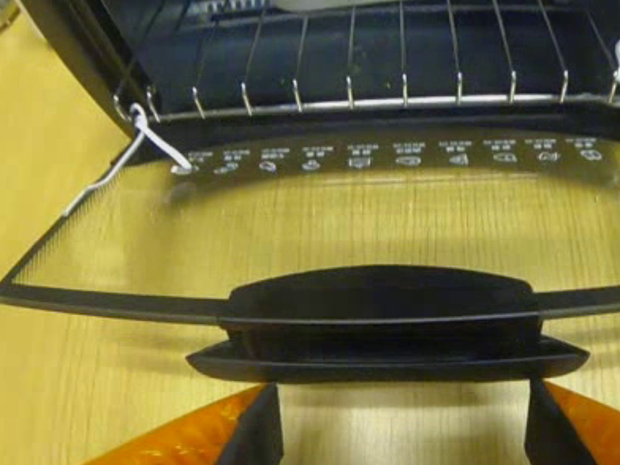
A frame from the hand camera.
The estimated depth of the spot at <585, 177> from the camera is 0.235 m.
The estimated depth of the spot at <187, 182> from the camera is 0.279 m.
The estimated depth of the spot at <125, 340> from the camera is 0.252 m.
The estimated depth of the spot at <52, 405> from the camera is 0.241 m.
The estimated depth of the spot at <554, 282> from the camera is 0.213 m.
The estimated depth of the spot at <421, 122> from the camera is 0.258 m.
